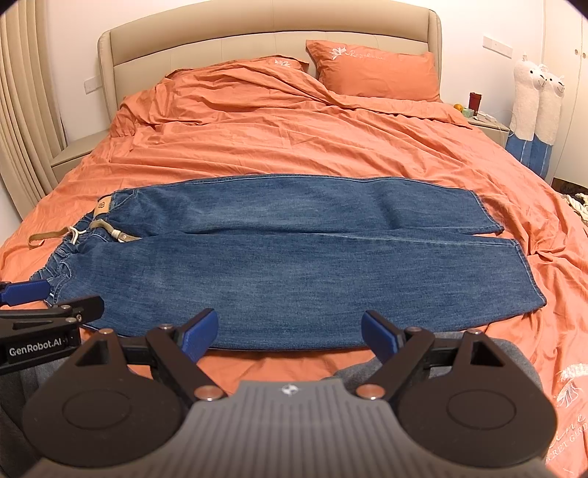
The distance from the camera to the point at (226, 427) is 4.4 centimetres.
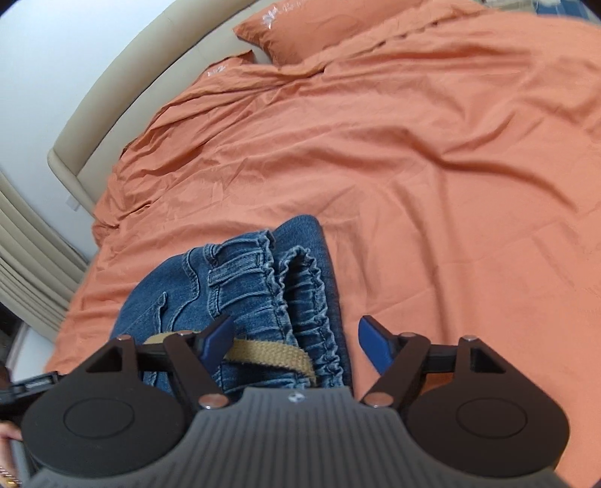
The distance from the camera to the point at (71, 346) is 47.7 centimetres.
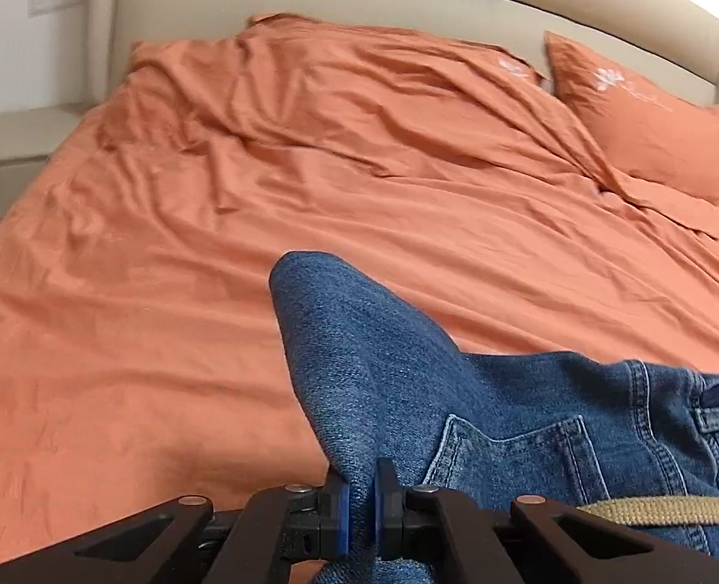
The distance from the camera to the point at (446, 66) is 84.2 centimetres.
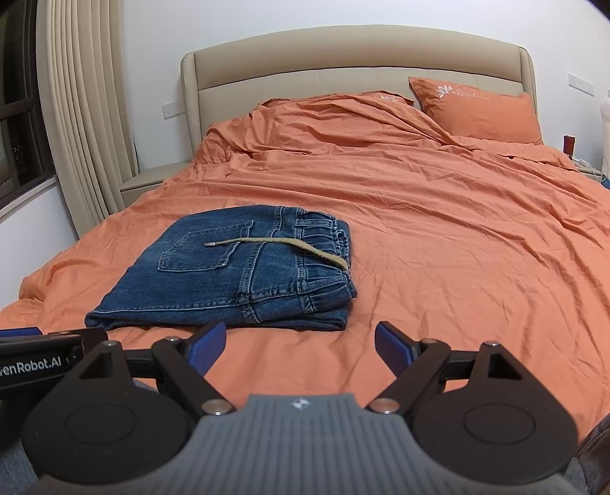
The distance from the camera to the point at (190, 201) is 60.7 centimetres.
